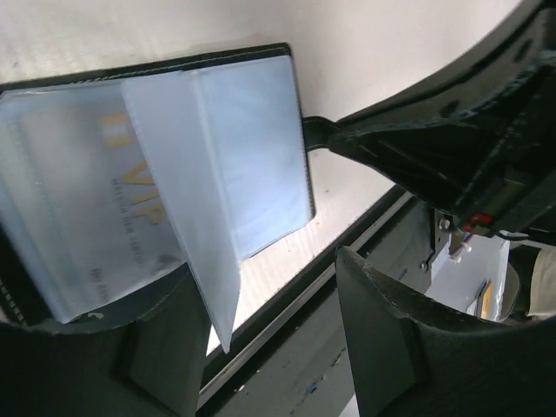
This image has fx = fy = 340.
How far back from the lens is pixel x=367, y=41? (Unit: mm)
238 mm
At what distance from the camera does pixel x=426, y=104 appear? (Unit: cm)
15.2 cm
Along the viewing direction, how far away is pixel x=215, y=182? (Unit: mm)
155 mm
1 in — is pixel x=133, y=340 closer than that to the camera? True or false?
False
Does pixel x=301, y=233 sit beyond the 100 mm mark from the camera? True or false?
True
